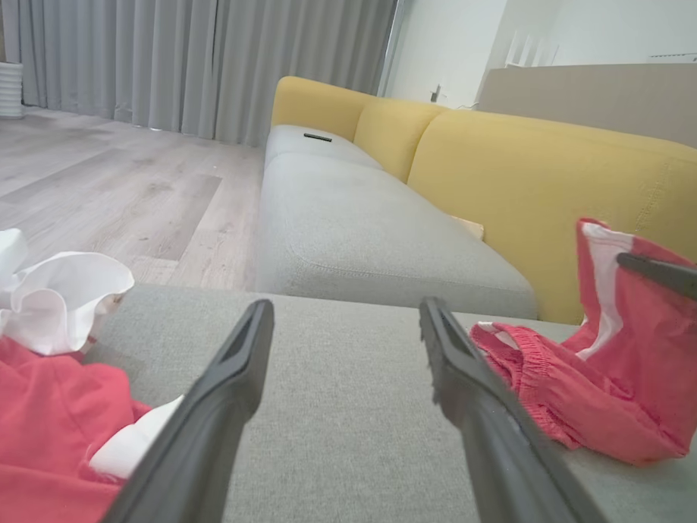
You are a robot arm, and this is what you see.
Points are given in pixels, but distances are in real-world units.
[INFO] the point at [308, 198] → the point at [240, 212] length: 39 in.
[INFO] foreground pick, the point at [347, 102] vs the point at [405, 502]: The point at [405, 502].
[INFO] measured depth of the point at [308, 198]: 37 in.
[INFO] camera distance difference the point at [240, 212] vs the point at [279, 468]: 62 in.
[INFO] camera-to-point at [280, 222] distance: 32 in.
